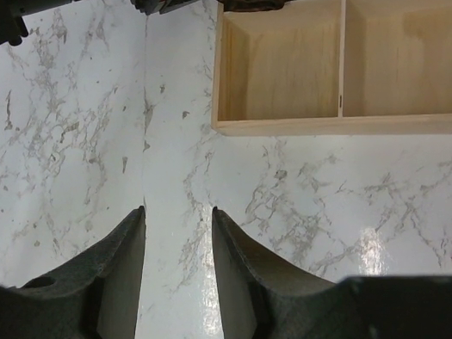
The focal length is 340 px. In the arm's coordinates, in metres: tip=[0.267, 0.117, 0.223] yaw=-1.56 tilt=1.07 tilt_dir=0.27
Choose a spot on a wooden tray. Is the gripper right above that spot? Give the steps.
Wooden tray: at (358, 58)
Going straight down, the gripper lands at: (268, 217)
Gap right in the picture ≈ 0.093 m
Gap up in the picture ≈ 0.146 m
Picture right, in the arm's axes = (cos(yaw), sin(yaw)) = (cos(-1.56), sin(-1.56)) = (0.011, -1.000)
Picture up, in the arm's axes = (-sin(yaw), cos(yaw)) = (1.000, 0.011)
Move = gap right × picture right + gap up × picture up = 0.093 × (0.011, -1.000) + 0.146 × (1.000, 0.011) = (0.147, -0.091) m
Target = tip + move = (0.267, 0.117) + (0.147, -0.091) = (0.414, 0.026) m
Length of the move = √(0.147² + (-0.091)²) = 0.173 m
Lined up (within 0.02 m)? 0.173 ≥ 0.02, so no
